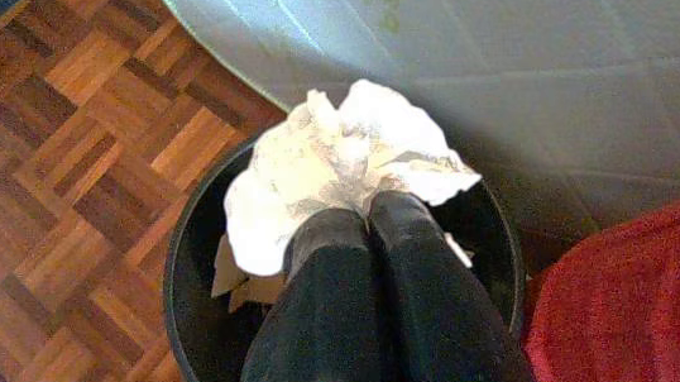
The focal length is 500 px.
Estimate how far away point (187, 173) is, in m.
0.751
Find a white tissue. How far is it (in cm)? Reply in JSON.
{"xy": [329, 157], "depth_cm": 11.1}
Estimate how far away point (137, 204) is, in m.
0.744
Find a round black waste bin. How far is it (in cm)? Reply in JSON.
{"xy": [202, 357], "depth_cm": 40.4}
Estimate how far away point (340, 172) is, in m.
0.109
